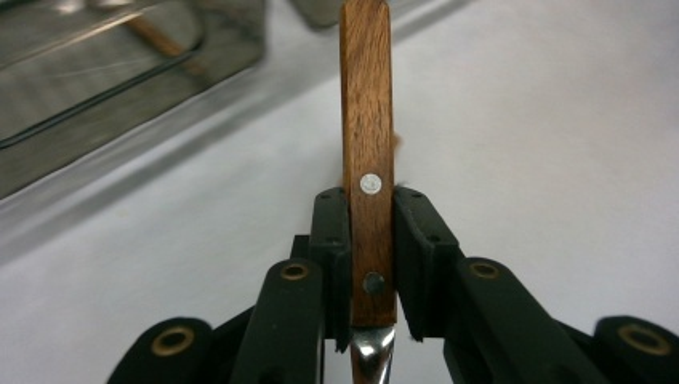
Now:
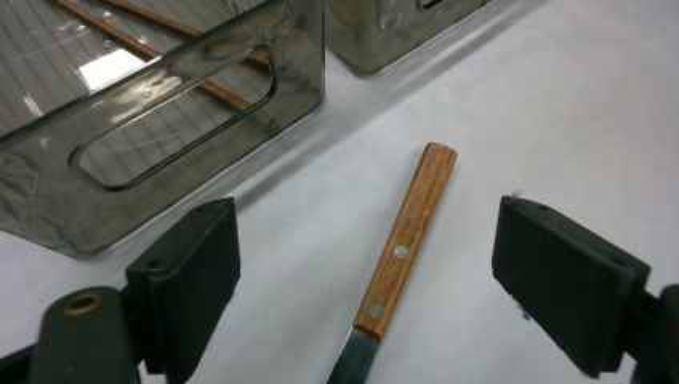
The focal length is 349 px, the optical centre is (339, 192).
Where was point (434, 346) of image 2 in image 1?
hidden
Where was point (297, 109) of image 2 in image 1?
[233, 63]
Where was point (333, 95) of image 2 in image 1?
[280, 48]
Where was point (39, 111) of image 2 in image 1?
out of view
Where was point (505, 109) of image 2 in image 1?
[459, 93]
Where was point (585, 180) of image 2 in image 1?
[518, 179]
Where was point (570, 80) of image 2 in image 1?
[529, 70]
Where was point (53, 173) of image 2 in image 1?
out of view
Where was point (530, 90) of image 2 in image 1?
[489, 75]
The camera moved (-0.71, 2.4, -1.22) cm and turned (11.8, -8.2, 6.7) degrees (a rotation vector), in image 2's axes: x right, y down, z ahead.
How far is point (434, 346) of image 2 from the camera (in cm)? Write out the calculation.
Match in image 1: hidden, so can't triangulate
Depth ≈ 14.5 cm
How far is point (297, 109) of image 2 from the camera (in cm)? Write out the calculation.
Match in image 1: (233, 63)
Lens distortion: small
Without the rotation = (233, 63) rotated by (-11.8, 8.2, -6.7) degrees = (280, 152)
Parallax in y = 152 − 109 = 43 px
Pixels from centre = 152 − 192 = -40 px
Depth = (focal length × move down − pixels from centre × move ahead) ÷ parallax = (349 × 2.4 − (-40) × (-1.22)) ÷ 43 = (837.6 − 48.8) ÷ 43 = 788.8 ÷ 43 = 18.3 cm
